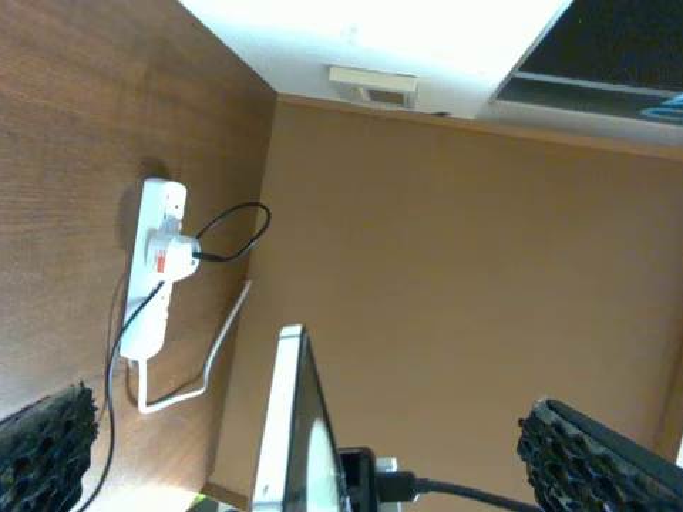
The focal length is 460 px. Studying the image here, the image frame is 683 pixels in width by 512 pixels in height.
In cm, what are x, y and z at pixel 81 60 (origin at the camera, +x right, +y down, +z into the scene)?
(-21.1, -15.9, 36.3)

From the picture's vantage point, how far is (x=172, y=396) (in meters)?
0.673

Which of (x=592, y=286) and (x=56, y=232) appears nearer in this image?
(x=56, y=232)

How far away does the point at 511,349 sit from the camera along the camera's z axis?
0.830m

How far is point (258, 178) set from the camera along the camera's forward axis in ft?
2.791

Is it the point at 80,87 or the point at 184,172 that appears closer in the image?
the point at 80,87

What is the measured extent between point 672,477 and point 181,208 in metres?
0.530

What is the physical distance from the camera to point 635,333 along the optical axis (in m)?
0.799

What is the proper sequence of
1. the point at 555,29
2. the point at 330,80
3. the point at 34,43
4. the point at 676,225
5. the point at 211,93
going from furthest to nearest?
the point at 676,225 > the point at 330,80 > the point at 211,93 > the point at 555,29 > the point at 34,43

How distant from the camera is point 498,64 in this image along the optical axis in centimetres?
54.1

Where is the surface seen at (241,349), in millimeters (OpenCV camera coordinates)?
(-202, 186, 916)

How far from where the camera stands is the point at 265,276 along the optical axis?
2.947ft

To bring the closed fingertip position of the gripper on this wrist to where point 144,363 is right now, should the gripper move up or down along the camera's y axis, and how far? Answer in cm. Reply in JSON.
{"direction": "down", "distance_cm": 9.6}

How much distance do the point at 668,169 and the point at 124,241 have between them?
835 millimetres

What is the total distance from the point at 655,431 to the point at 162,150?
891mm

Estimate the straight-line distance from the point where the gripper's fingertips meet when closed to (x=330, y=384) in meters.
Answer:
0.824

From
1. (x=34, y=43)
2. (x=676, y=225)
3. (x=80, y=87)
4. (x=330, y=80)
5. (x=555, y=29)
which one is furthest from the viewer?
(x=676, y=225)

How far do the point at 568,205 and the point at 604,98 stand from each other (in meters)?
0.175

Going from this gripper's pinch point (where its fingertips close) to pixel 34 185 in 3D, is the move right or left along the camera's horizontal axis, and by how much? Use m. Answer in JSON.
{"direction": "left", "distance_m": 0.230}

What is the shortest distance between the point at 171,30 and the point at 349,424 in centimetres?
72.4

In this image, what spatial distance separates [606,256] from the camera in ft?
2.625

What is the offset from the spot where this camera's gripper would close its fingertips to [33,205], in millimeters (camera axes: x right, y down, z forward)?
(-234, -73, 250)

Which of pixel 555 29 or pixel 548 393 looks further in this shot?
pixel 548 393

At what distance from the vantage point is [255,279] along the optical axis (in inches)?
35.48

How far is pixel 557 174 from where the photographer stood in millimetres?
805

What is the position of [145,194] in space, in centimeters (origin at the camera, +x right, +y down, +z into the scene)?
(-21.2, -6.7, 48.9)

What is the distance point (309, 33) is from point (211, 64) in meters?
0.142
